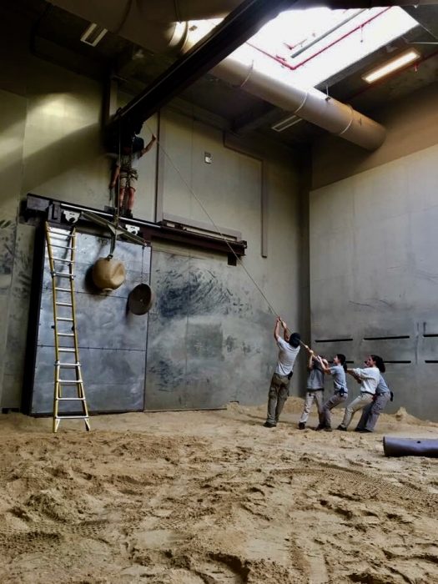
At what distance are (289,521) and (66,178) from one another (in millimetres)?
6680

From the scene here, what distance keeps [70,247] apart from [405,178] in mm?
6298

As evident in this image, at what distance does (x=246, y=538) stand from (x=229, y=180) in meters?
8.43

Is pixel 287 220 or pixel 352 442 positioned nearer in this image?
pixel 352 442

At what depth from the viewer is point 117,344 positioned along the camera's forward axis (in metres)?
7.73

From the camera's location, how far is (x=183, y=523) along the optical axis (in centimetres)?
254

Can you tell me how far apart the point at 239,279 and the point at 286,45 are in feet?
14.4

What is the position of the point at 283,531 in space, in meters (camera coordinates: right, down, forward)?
(0.33, 1.23, 2.43)

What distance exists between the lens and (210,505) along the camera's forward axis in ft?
9.14

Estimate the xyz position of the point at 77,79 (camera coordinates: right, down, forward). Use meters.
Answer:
(-2.41, -3.61, 8.04)

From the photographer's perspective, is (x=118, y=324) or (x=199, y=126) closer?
(x=118, y=324)

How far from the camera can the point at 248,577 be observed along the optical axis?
193cm

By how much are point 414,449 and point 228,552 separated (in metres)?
2.75

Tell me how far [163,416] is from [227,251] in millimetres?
3603

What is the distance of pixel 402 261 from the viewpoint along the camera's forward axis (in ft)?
29.2

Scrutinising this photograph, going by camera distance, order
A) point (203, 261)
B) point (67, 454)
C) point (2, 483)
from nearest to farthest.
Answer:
point (2, 483) < point (67, 454) < point (203, 261)

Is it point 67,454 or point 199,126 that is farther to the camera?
point 199,126

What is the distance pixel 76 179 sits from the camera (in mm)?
7859

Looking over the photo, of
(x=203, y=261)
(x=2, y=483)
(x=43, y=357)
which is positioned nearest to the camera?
(x=2, y=483)

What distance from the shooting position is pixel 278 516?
8.64 ft

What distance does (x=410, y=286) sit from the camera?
872 cm

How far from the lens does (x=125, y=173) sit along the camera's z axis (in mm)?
8242

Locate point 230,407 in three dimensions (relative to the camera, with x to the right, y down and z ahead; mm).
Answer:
(226, 2232, 9141)
